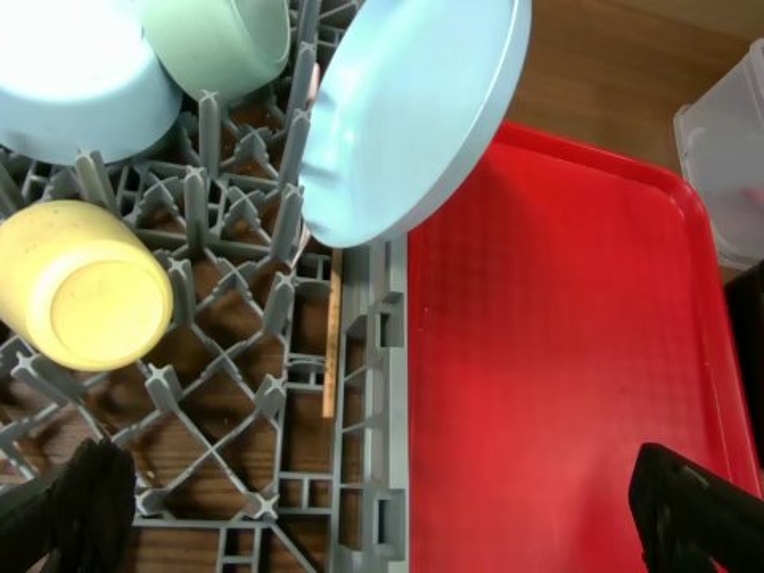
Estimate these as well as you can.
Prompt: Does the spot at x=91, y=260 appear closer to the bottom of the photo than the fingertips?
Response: No.

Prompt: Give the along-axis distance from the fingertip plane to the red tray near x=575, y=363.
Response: 263 millimetres.

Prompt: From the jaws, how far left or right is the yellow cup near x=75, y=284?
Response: Left 122 millimetres.

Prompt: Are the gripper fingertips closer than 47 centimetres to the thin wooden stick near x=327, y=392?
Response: Yes.

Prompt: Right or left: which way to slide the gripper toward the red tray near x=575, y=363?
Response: Right.

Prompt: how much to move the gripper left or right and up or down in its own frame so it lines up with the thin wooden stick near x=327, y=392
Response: Left 34 millimetres, down 124 millimetres.

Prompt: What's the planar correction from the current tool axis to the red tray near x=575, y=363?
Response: Right 149 millimetres, down 156 millimetres.

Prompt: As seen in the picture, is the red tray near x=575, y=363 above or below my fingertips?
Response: Above.

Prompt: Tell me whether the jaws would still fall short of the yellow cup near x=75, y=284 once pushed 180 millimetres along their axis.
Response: No.

